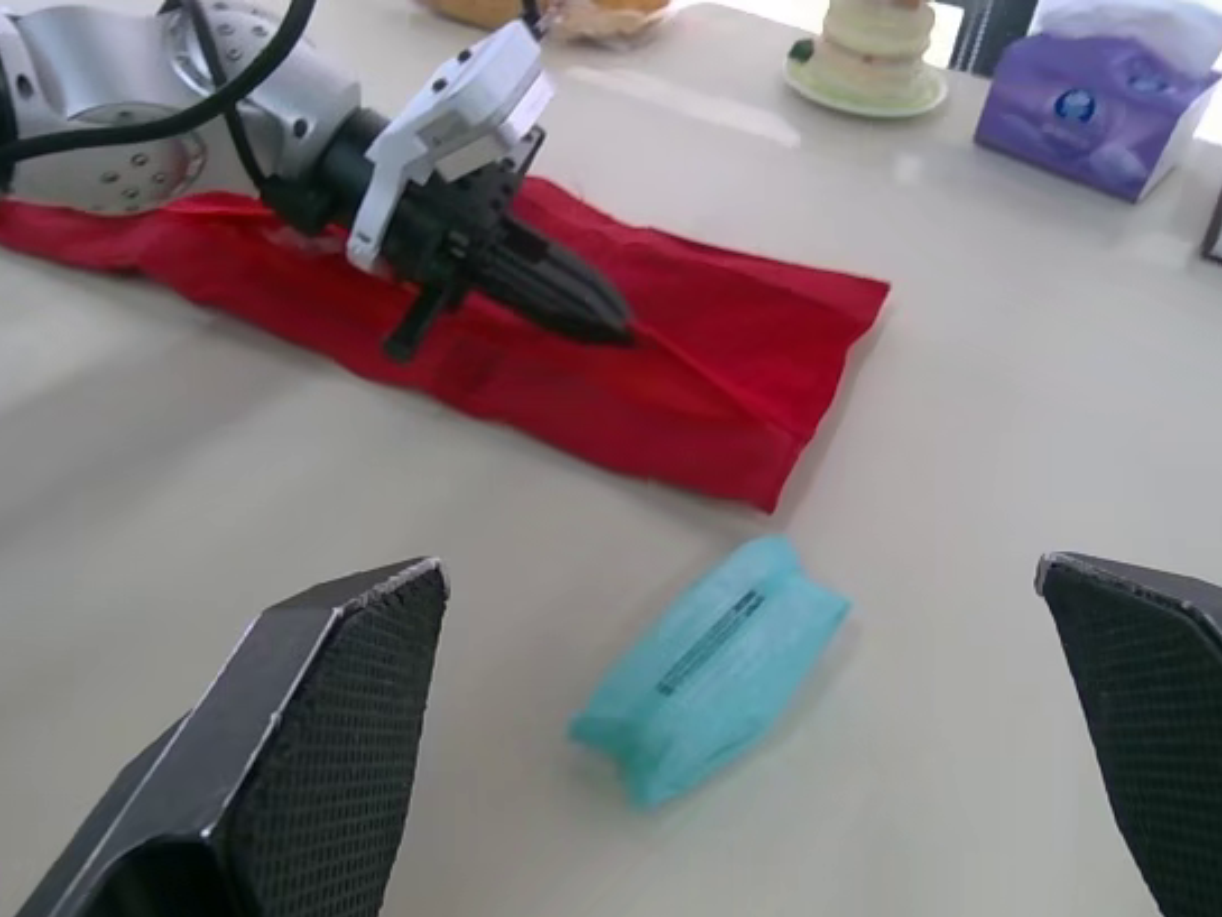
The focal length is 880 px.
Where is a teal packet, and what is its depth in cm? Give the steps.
Location: (716, 662)
Opposite edges: (659, 619), (770, 730)
Apparent size = √((770 − 659)² + (730 − 619)²) = 157 px
Physical size ≈ 5.1 cm
Distance from the camera = focal length × physical size / apparent size = 880 × 5.1 / 157 = 28.6 cm
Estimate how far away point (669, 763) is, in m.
0.27
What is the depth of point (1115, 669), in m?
0.09
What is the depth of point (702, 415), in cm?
36.1
